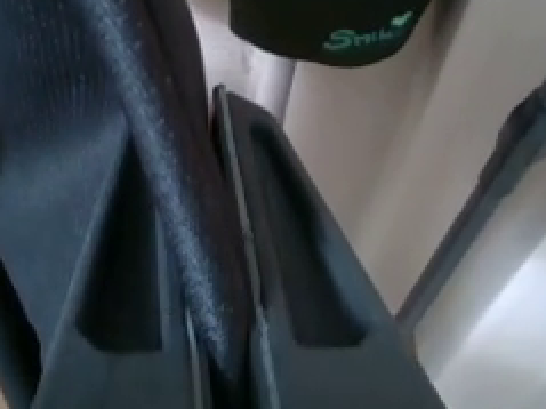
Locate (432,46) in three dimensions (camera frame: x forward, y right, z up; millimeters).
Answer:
(827, 169, 171)

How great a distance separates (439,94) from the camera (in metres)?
0.848

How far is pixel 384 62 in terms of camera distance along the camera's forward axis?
0.915 metres

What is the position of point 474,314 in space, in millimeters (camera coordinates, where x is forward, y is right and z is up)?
(978, 242, -133)

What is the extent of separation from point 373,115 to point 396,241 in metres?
0.196

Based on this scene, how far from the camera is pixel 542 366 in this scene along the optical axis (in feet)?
3.339

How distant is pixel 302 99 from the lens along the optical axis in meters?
1.107

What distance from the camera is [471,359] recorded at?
104.8cm

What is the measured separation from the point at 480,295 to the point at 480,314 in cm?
2.3

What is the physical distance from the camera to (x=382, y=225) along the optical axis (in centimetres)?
108.4

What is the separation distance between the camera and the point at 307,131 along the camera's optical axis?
113.7cm

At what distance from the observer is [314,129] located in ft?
3.697

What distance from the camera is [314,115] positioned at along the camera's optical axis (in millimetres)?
1106

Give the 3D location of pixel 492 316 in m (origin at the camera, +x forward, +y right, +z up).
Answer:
(0.949, 0.255, -0.132)
